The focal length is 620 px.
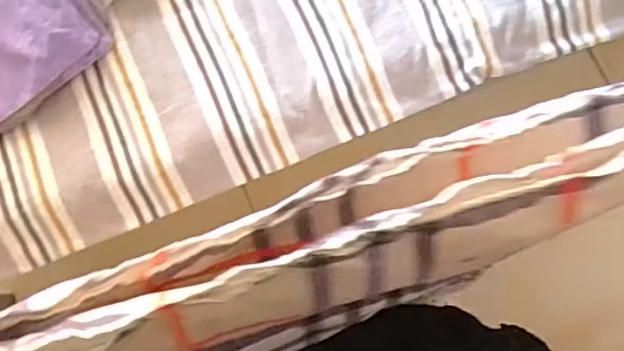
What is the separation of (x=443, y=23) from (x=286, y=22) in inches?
9.13

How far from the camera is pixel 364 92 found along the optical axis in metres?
0.91

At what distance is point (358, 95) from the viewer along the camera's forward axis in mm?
908

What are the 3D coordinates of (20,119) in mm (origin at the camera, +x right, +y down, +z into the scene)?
(-440, -85, 906)

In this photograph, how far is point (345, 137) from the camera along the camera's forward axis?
0.92 meters

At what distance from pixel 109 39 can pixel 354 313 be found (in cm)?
66.2

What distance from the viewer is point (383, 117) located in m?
0.92

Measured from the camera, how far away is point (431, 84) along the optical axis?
0.91 metres

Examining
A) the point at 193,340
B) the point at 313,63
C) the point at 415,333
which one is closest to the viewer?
the point at 193,340

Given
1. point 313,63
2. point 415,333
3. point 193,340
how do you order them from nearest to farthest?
point 193,340, point 415,333, point 313,63

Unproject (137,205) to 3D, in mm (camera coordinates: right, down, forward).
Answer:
(-261, 43, 908)

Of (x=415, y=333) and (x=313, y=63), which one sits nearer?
(x=415, y=333)

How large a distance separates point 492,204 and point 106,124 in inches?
28.53

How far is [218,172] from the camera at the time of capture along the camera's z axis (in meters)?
0.91

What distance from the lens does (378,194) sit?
0.41 m

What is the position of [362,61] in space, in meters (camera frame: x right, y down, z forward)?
(0.074, -0.169, 0.905)

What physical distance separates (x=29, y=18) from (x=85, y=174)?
239mm

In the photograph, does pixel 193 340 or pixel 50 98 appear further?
pixel 50 98

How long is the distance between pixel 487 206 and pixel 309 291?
0.10 m

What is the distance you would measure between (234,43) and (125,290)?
618 mm

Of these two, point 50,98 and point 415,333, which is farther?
point 50,98

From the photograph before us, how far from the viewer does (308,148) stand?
2.992 ft

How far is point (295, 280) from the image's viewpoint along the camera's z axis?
30.8 centimetres
